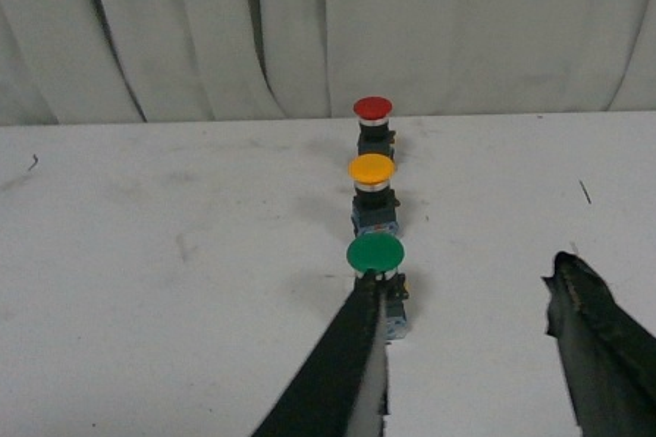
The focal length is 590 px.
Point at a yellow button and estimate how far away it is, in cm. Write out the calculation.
Position in the image: (370, 169)
Edge pixels: (350, 169), (394, 169)
Size in the image = 394 − 350 = 44 px
Physical size ≈ 3.6 cm
Distance = focal length × physical size ÷ size in the image = 590 × 3.6 ÷ 44 = 48.3 cm
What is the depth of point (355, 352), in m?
0.077
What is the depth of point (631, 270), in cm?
47.0
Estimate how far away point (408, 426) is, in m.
0.357
